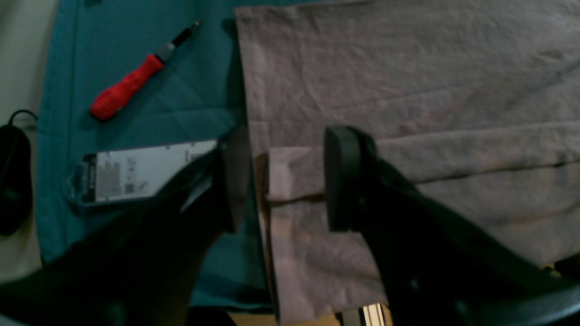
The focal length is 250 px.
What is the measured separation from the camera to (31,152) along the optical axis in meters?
0.241

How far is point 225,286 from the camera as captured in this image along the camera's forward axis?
0.692ft

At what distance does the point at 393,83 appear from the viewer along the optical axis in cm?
23.1

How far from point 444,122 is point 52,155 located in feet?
1.223

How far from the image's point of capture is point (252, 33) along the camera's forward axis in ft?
0.816

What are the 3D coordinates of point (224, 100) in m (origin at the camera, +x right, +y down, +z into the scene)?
(-0.068, -0.063, 0.239)

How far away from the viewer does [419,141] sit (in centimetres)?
22.1

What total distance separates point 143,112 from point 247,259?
174mm

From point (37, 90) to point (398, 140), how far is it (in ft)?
1.216

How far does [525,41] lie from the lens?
0.764 feet

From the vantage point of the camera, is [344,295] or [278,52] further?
[278,52]

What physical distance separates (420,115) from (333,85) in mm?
84

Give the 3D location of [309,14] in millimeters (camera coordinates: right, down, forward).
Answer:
(15, -154, 249)

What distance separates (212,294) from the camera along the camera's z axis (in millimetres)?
210

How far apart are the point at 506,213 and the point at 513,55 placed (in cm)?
15.0

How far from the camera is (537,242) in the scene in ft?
0.667

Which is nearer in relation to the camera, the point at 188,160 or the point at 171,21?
the point at 188,160

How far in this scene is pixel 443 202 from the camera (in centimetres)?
21.2

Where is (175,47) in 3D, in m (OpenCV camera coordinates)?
(-0.119, -0.117, 0.244)

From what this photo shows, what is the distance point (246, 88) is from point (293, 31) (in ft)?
0.245

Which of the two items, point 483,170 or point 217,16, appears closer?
point 483,170
